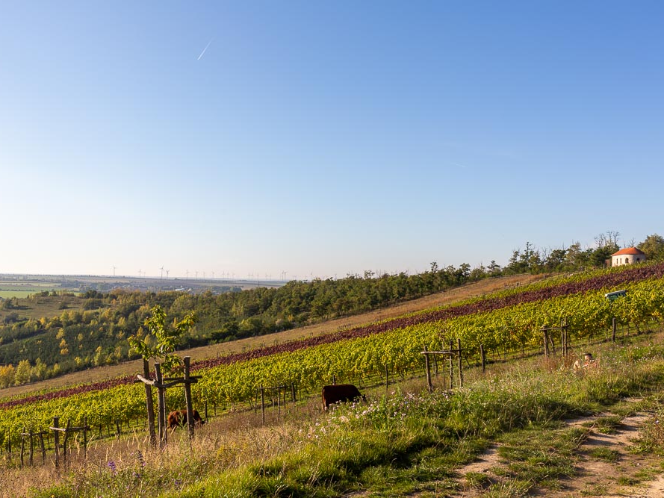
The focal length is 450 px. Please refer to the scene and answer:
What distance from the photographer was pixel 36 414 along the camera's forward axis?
106 feet

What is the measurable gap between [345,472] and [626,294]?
3145cm

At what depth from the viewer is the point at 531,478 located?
218 inches

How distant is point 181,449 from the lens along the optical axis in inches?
282

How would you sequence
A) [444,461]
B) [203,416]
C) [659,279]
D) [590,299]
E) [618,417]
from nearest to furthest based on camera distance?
1. [444,461]
2. [618,417]
3. [203,416]
4. [590,299]
5. [659,279]

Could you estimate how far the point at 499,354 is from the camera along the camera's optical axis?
2693 centimetres

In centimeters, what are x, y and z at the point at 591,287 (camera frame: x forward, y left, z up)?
(4149, -2415, -356)

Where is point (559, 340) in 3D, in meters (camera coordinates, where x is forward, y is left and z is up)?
(25.83, -13.12, -5.28)

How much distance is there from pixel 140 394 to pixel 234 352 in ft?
81.6

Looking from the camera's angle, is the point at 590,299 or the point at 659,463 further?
the point at 590,299

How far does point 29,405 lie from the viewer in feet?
131

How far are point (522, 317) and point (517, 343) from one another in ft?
15.5

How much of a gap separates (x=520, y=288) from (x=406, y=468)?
5385 centimetres

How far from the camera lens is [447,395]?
8.80m

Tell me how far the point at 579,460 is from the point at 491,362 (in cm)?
1952

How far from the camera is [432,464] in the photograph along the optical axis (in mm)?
6120

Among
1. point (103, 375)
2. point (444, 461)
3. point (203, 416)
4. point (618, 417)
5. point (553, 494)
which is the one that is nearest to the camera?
point (553, 494)

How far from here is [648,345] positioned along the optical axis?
1448 centimetres

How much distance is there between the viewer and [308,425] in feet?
26.8

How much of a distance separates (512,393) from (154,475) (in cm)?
625

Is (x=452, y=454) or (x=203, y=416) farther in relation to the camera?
(x=203, y=416)

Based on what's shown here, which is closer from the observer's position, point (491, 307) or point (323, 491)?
point (323, 491)

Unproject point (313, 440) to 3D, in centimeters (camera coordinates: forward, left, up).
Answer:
(702, 29, -299)
